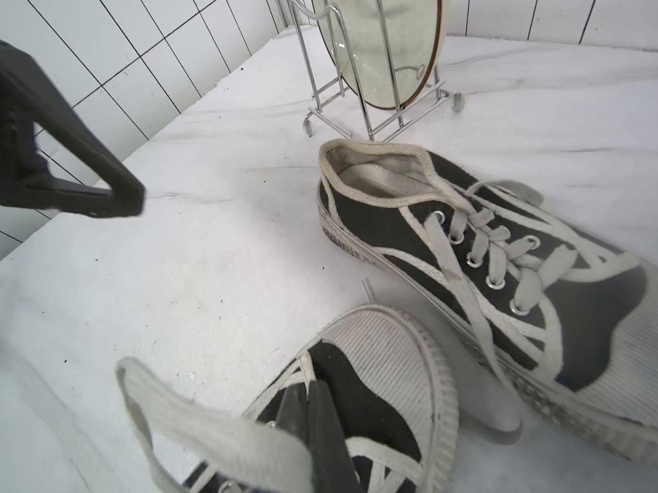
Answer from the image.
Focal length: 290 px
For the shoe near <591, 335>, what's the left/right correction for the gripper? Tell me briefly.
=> About 13.3 centimetres right, I think.
